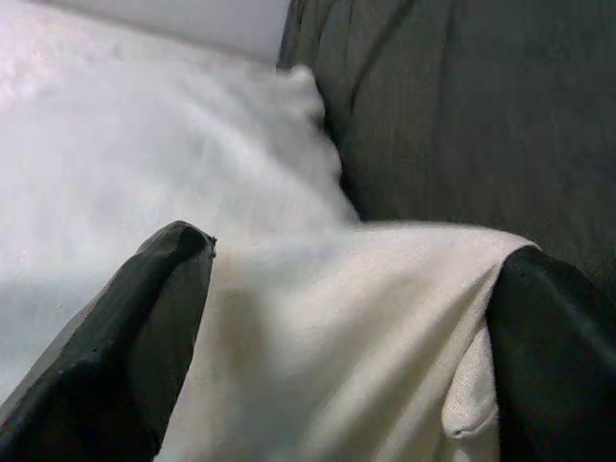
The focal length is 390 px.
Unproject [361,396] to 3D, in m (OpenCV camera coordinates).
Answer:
(0.012, 0.040, 0.094)

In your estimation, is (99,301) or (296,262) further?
(296,262)

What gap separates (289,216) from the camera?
18.6 centimetres

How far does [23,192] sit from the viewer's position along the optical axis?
15.7cm

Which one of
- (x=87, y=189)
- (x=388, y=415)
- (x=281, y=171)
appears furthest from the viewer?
(x=281, y=171)

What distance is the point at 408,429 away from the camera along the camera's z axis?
0.089 m

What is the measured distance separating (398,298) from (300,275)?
0.027 metres

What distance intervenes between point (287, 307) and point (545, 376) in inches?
2.36

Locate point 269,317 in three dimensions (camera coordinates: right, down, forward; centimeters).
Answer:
(-1.1, 2.4, 10.6)

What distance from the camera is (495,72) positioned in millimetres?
176

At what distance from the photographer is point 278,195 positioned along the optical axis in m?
0.198

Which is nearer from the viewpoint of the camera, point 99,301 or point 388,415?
point 99,301

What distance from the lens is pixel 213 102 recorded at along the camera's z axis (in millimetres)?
279

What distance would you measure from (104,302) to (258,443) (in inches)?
2.28

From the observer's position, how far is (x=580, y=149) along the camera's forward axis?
0.129m

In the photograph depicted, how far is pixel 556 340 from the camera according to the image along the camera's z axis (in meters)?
0.069

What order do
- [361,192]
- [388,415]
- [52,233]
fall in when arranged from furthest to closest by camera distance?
[361,192]
[52,233]
[388,415]

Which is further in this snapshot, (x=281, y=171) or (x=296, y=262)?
(x=281, y=171)

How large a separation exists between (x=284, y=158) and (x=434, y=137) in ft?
0.284

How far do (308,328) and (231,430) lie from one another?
0.104 feet

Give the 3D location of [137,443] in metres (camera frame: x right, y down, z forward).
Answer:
(-0.029, 0.036, 0.066)

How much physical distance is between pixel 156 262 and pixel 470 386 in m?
0.070

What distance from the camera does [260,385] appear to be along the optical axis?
10.1cm
